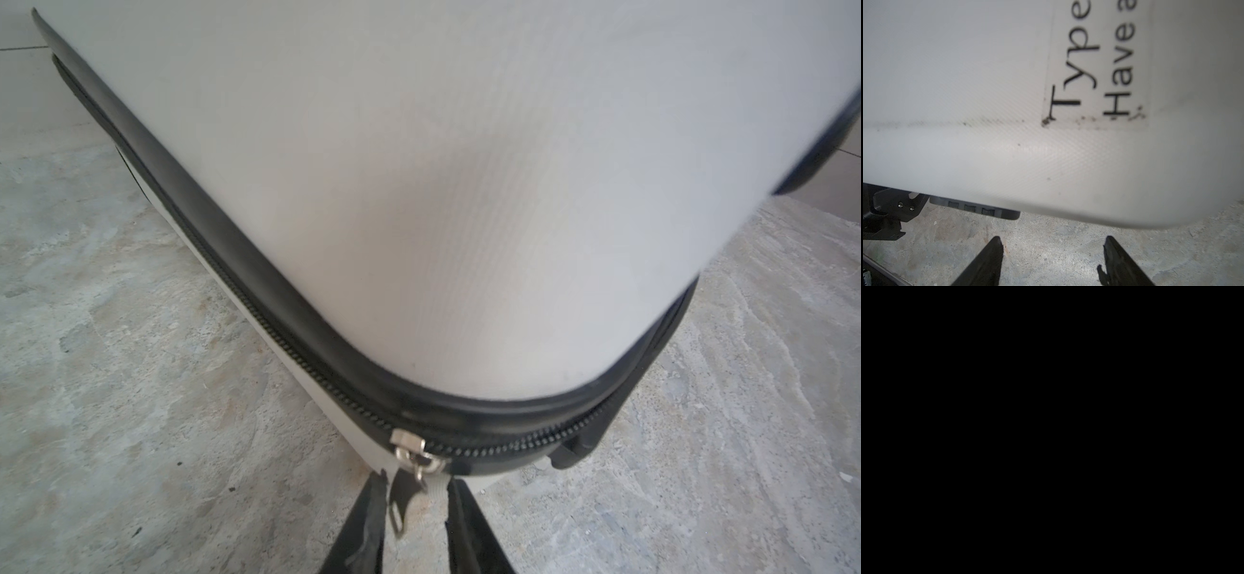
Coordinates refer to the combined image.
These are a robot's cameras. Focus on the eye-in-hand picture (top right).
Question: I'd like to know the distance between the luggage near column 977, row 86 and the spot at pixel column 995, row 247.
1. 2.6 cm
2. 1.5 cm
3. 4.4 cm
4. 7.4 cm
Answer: 4. 7.4 cm

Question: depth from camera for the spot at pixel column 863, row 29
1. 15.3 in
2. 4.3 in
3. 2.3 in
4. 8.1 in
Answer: 2. 4.3 in

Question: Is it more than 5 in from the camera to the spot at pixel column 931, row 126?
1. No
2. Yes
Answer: 1. No

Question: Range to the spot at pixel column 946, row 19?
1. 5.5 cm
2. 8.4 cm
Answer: 2. 8.4 cm

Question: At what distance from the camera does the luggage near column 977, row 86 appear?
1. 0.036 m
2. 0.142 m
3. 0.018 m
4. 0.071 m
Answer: 4. 0.071 m

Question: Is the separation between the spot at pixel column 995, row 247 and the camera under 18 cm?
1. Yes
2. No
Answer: 1. Yes

